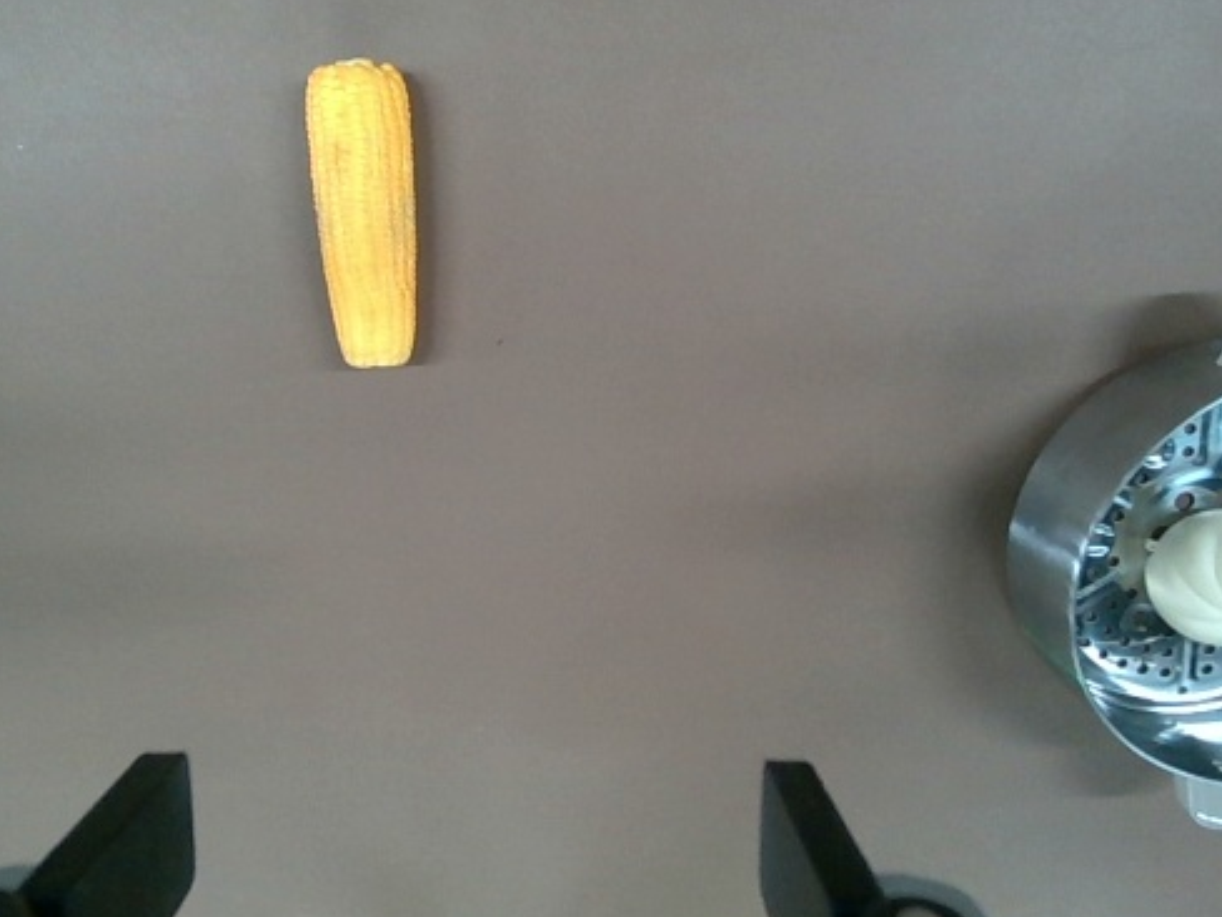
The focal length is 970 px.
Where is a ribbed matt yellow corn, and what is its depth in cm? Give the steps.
Pixel: (356, 101)
Endpoints: (354, 60), (375, 365)
Size in pixels = √((375 - 354)² + (365 - 60)²) = 306 px
Actual size ≈ 15.2 cm
Depth = focal length × actual size / size in pixels = 970 × 15.2 / 306 = 48.2 cm
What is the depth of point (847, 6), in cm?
49.7
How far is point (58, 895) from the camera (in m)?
0.113
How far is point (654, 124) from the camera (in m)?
0.514
